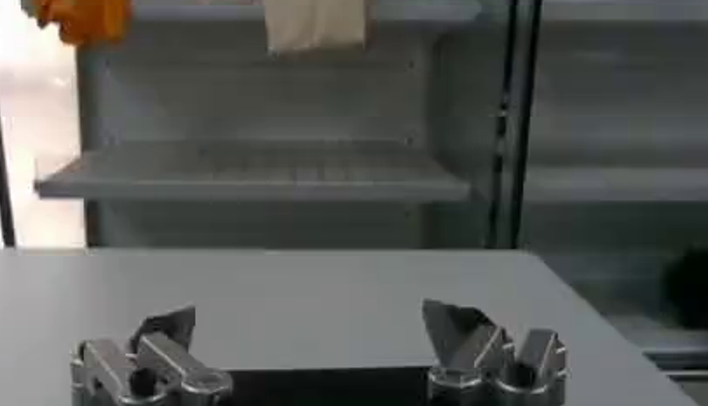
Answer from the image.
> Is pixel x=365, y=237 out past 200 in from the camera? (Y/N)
N
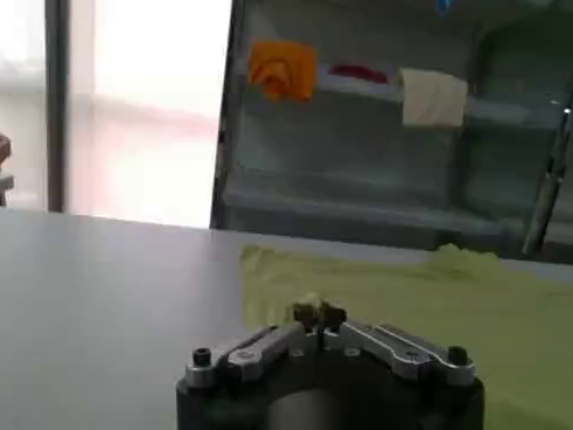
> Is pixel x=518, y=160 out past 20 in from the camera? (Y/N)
Y
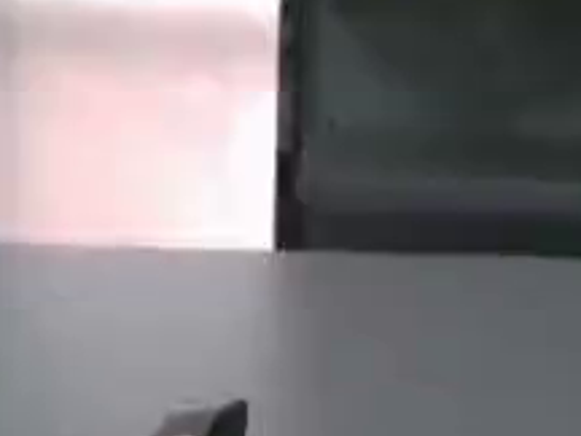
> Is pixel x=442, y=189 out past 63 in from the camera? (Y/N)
N
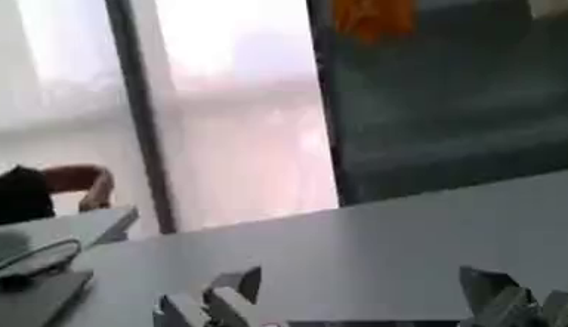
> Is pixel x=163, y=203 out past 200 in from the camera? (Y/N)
N
